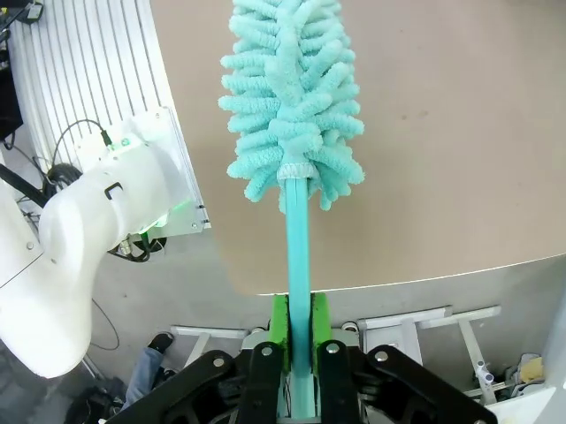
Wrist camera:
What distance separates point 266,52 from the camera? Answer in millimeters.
129 millimeters.

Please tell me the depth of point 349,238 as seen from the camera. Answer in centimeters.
Maybe 40.0 centimeters.

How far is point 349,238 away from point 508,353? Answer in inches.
My estimate is 76.0 inches.

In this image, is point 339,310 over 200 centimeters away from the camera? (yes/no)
No

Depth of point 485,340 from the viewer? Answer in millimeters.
Around 1491 millimeters.

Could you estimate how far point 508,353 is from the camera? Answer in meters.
The camera is 1.521 meters from point 508,353.

